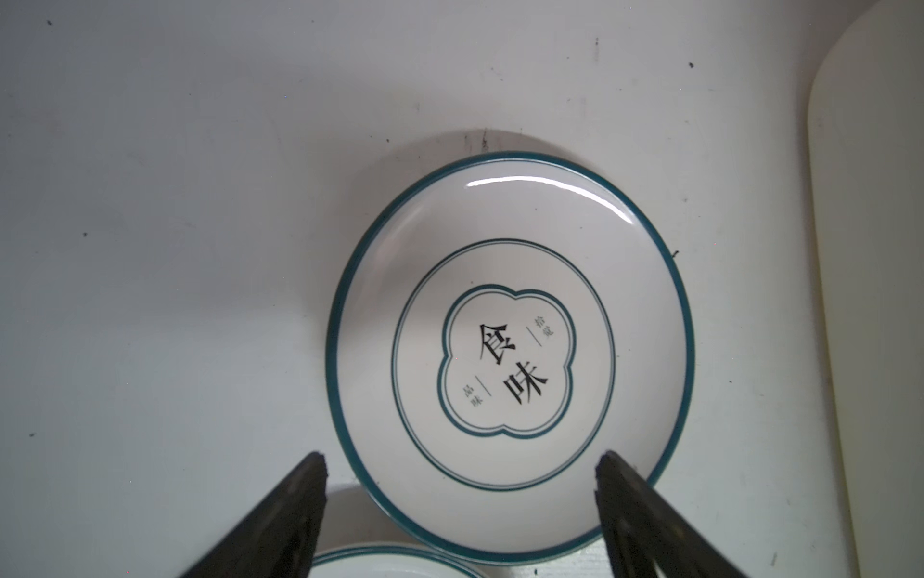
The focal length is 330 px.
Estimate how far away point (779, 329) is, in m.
0.196
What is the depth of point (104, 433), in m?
0.140
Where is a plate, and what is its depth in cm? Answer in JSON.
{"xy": [511, 328], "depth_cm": 17.1}
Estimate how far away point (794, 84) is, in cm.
20.3
